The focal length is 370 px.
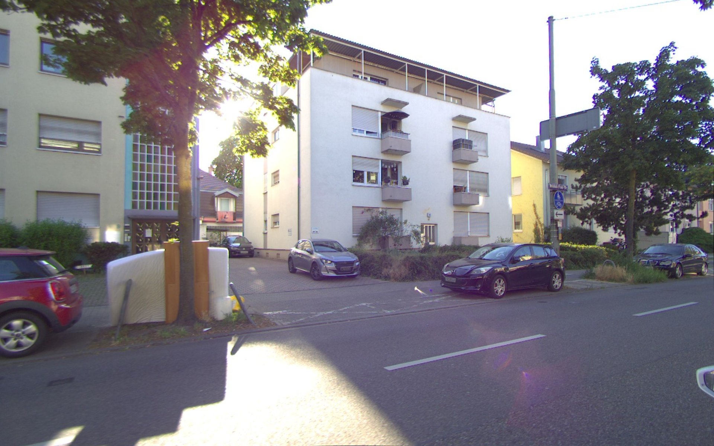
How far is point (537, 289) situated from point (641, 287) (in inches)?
135

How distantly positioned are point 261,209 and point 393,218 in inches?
444

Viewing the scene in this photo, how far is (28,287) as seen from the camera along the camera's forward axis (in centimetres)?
506

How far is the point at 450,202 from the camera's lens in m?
24.9

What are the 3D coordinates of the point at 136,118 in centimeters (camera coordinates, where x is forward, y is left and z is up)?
(812, 496, 228)

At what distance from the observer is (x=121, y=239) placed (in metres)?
14.7

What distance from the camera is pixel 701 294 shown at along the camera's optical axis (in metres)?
9.43

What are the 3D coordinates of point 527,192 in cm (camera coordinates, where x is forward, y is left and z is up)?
(3116, -1425, 274)

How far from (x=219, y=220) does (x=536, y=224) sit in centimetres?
2989

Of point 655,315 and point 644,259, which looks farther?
point 644,259

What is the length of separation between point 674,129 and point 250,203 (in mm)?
26308

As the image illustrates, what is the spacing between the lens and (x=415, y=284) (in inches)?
467

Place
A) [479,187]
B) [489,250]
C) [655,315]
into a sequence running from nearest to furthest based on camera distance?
1. [655,315]
2. [489,250]
3. [479,187]

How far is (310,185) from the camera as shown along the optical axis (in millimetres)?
19599

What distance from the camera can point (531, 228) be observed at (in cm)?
3081

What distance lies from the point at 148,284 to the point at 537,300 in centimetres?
859

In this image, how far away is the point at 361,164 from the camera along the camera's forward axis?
21.3 meters

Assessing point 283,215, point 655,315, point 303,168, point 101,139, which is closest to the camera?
point 655,315

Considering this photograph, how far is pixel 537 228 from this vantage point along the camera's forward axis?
30.4 metres

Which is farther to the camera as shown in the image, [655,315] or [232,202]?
[232,202]

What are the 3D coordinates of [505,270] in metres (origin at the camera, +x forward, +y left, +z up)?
(10.22, -4.07, -1.21)

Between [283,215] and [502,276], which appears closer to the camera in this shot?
[502,276]

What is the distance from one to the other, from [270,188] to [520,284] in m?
18.8
